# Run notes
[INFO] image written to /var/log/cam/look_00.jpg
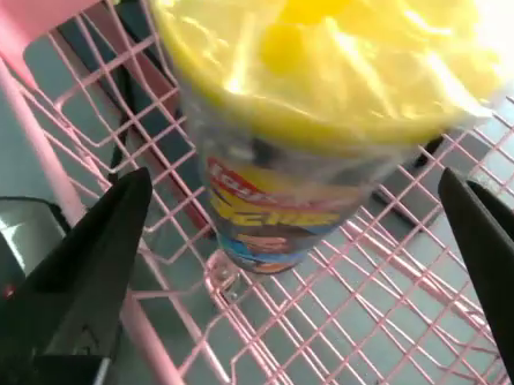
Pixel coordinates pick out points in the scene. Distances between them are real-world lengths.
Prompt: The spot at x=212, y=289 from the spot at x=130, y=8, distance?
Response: 19.2 inches

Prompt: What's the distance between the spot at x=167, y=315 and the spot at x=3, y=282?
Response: ~12.3 inches

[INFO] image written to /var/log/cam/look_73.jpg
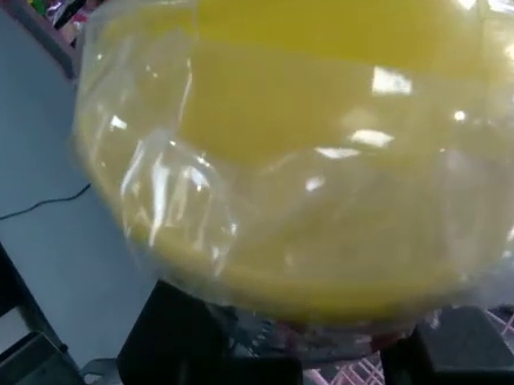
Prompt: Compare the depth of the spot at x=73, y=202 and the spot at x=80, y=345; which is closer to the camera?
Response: The spot at x=80, y=345 is the nearer one.

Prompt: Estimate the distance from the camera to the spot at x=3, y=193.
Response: 58.3 inches or so.

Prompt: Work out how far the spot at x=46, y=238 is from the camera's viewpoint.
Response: 52.2 inches, roughly.

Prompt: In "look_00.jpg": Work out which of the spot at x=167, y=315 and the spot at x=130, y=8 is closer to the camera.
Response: The spot at x=130, y=8.

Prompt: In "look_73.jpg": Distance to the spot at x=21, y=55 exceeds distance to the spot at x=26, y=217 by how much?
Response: Roughly 23.0 inches.

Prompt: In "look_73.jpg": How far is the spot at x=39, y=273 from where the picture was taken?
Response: It's roughly 49.5 inches from the lens.

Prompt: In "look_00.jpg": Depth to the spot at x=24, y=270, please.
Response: 25.6 inches.

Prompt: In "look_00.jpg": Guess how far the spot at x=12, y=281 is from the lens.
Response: Estimated at 25.4 inches.

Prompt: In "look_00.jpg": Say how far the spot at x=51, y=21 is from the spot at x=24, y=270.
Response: Approximately 23.1 inches.

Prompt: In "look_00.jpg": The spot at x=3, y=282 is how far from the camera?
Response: 25.3 inches, roughly.

